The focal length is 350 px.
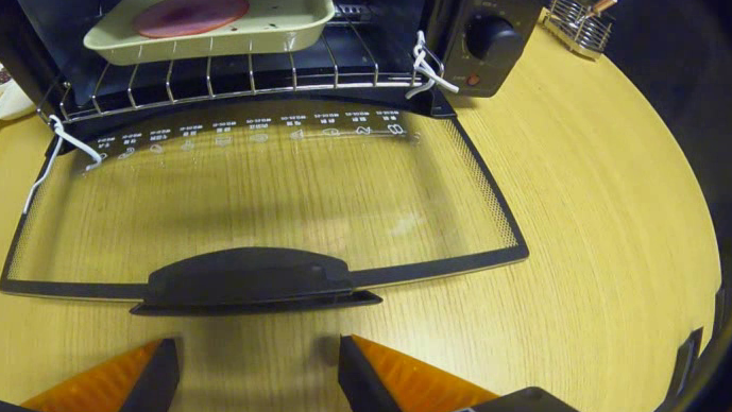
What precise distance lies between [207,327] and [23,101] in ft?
0.947

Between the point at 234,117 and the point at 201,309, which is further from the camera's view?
the point at 234,117

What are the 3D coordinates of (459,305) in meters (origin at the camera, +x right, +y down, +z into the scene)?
(0.057, 0.063, 0.189)

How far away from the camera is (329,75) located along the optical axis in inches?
7.48

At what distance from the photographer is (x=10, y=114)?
17.5 centimetres

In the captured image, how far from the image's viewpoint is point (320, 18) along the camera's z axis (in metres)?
0.174

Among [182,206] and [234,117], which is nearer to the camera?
[182,206]

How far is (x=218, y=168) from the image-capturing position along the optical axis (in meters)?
0.204

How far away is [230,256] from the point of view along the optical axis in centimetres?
17.3

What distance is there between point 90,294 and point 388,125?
23.4 cm

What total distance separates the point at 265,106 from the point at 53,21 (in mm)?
171

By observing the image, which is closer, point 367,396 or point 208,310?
point 367,396

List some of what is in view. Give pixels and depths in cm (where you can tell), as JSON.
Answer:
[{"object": "small wire holder", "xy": [579, 19]}, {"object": "wire rack", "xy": [242, 76]}, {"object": "wooden table", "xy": [605, 237]}, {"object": "black toaster oven", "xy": [498, 15], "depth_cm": 17.9}, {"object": "pale baking dish", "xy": [214, 15], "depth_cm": 17.4}, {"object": "dark handle", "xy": [254, 282], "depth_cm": 16.5}]

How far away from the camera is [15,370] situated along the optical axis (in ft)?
0.336

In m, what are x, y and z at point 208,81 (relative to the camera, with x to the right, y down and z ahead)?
(-0.084, -0.083, 0.171)

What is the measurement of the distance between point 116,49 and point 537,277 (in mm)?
301

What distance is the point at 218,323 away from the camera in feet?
0.512

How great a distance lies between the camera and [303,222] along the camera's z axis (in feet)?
0.645
